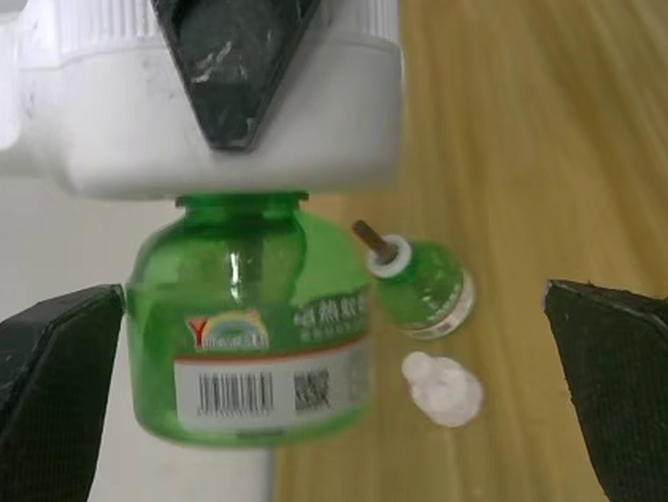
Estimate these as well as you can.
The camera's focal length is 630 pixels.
Question: If this image were projected onto a thin translucent screen, which side of the green bottle at pixel column 248, row 320 would the white cap at pixel column 441, row 390 seem to be on, left or right, to someone standing beside the projector?
Answer: Right.

Question: If the camera image is displayed rotated a half-turn, which side, right or left, would the white cap at pixel column 441, row 390 be on relative to the green bottle at pixel column 248, row 320?
Answer: Left.

